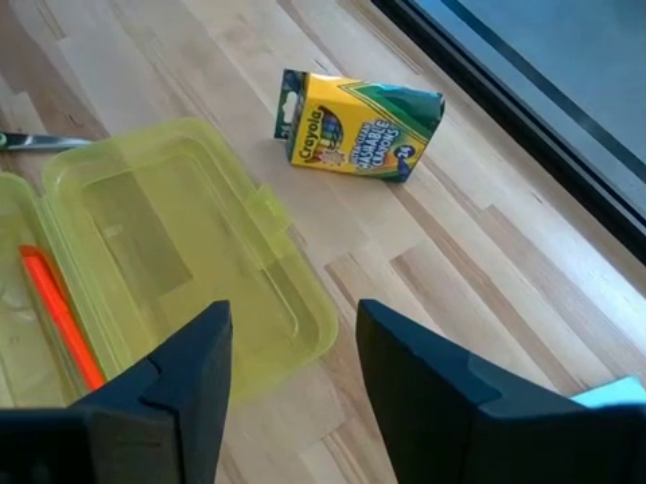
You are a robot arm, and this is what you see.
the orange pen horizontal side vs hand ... Left
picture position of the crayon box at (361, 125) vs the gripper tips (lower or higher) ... Higher
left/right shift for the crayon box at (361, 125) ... Right 0.06 metres
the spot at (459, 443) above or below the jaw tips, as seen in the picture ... Below
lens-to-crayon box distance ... 0.32 metres
